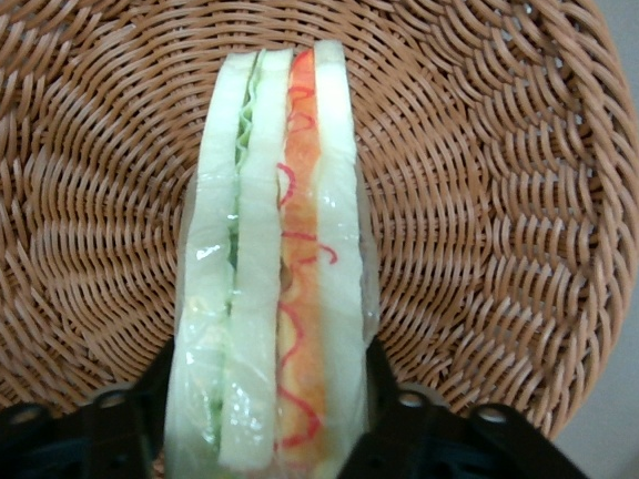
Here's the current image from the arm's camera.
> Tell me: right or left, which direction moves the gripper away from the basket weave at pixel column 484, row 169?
left
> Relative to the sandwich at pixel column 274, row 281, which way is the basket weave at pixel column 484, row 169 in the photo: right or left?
right
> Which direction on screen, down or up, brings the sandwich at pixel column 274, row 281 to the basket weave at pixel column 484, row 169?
up
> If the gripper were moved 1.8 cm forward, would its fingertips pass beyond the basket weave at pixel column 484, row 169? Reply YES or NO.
NO
